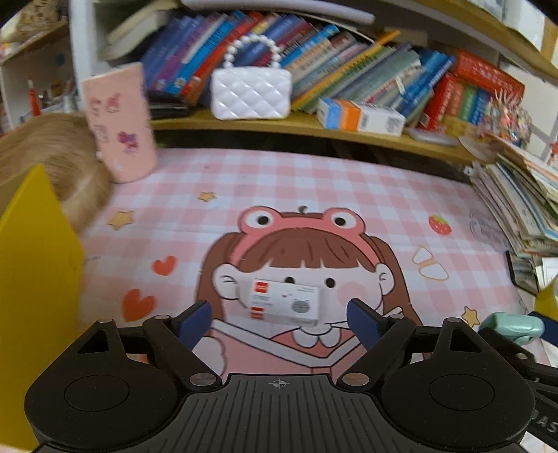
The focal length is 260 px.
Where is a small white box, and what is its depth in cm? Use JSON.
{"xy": [278, 302], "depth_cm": 19.3}
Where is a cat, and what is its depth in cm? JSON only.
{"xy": [66, 144], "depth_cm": 24.8}
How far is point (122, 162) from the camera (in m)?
0.29
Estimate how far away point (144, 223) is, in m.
0.26
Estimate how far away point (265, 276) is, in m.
0.23
